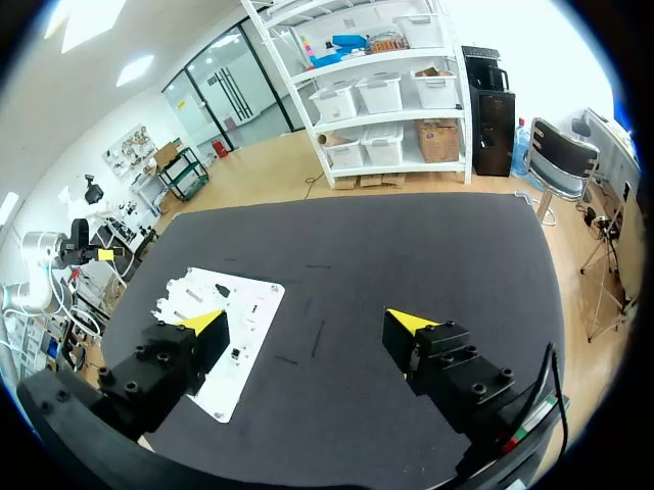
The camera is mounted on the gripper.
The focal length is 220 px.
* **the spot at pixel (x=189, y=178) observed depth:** 319.1 cm
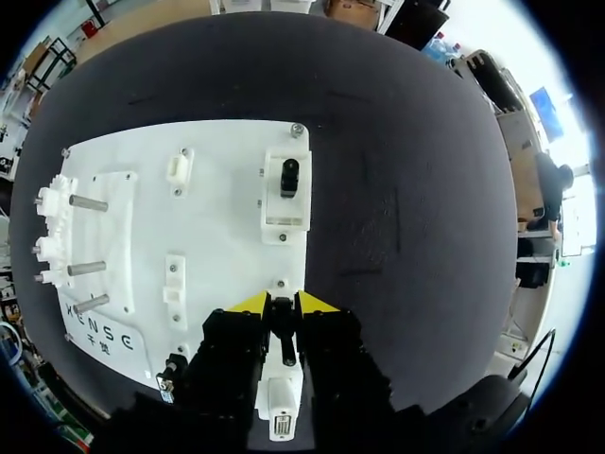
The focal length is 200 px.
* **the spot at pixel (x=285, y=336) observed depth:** 8.8 cm
